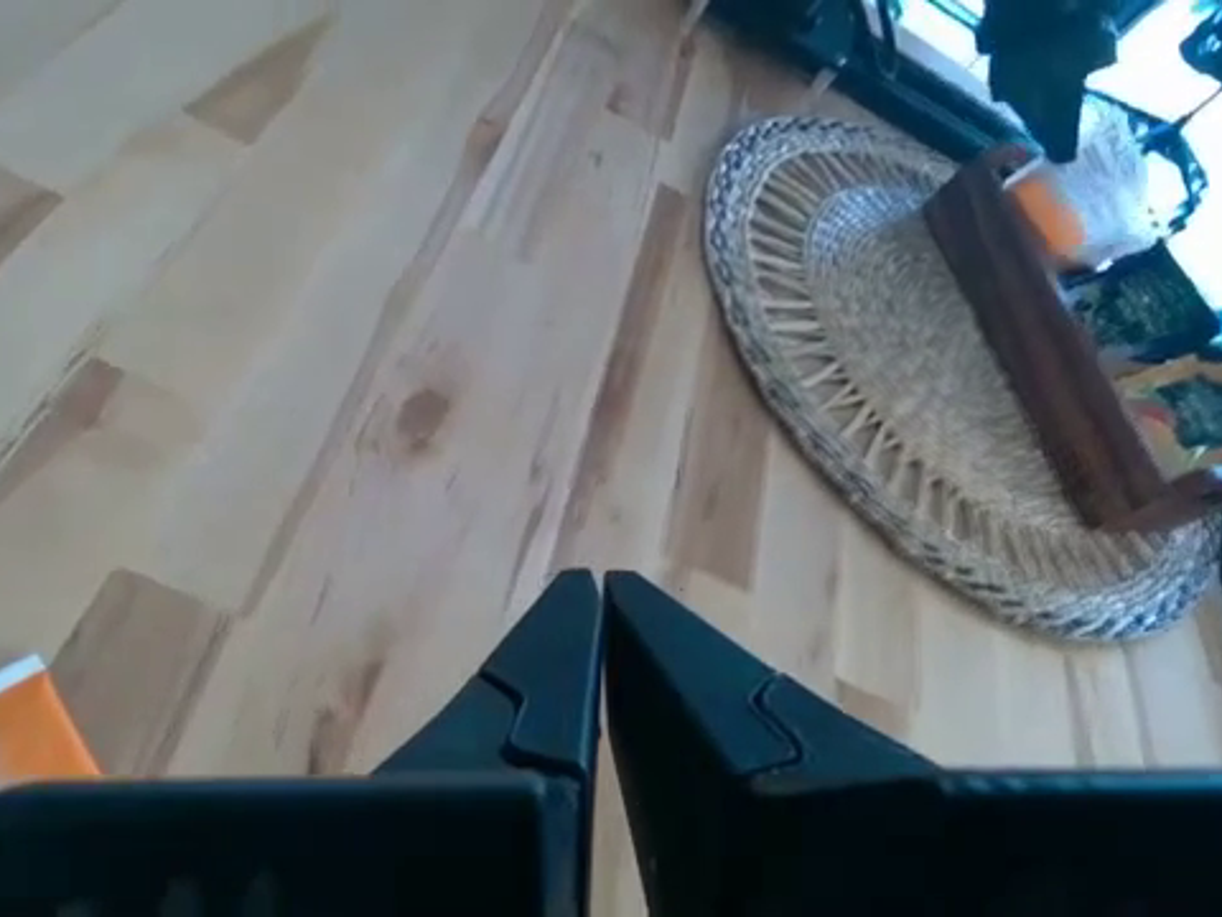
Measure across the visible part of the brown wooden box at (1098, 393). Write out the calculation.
Actual span: about 24.3 cm
Edge pixels: (945, 186), (1190, 518)
Apparent span = sqrt((1190 - 945)^2 + (518 - 186)^2) = 413 px
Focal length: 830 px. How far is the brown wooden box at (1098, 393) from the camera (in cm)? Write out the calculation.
Distance from the camera = focal length * actual span / apparent span = 830 * 24.3 / 413 = 48.8 cm
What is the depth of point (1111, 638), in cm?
41.4
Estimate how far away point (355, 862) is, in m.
0.04
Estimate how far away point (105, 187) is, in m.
0.31
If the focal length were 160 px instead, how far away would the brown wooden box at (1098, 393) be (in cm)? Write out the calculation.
Distance from the camera = focal length * actual span / apparent span = 160 * 24.3 / 413 = 9.4 cm
